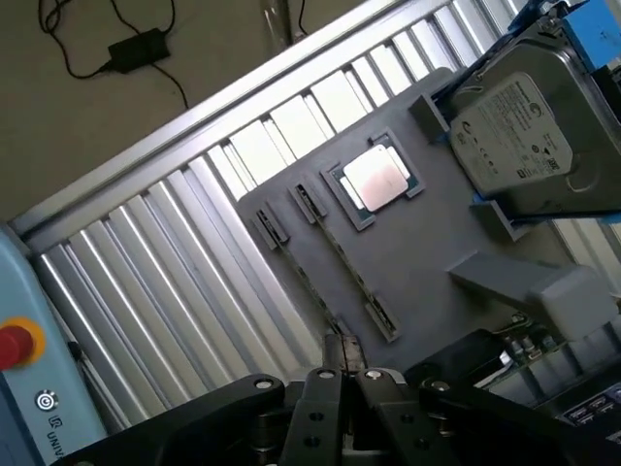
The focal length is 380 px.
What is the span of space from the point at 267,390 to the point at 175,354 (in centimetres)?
25.7

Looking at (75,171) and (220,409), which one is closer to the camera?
(220,409)

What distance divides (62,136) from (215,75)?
1.714 ft

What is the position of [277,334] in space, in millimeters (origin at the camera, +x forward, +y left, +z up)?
(325, 27, -82)

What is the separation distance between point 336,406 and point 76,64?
1.436 m

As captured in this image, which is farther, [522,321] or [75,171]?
[75,171]

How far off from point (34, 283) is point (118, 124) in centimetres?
105.1

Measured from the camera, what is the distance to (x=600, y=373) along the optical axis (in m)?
0.308

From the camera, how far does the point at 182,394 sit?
12.89 inches

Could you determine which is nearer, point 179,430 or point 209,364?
point 179,430

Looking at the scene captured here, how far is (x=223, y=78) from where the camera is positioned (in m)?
1.165

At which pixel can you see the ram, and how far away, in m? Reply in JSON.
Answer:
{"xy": [339, 254], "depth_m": 0.314}

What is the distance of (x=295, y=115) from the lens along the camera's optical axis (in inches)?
12.54

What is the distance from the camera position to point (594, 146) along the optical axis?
17.6cm

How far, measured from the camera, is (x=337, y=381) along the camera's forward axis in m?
0.107

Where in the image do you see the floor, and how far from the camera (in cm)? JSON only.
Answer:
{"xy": [59, 125], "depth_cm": 118.9}

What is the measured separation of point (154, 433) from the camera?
3.16 inches

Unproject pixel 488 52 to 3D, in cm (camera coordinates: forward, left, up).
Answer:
(20.9, -9.9, 10.2)

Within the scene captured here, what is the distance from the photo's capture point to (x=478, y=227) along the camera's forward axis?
312 millimetres
